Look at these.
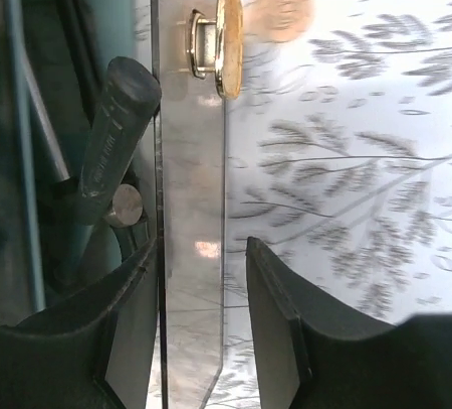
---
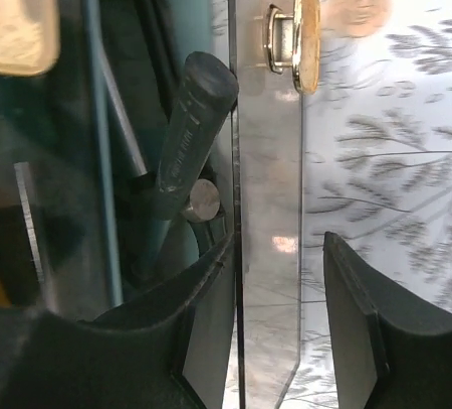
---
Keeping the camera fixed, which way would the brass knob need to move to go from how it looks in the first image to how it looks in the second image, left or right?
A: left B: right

B

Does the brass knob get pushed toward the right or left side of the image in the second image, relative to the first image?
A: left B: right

B

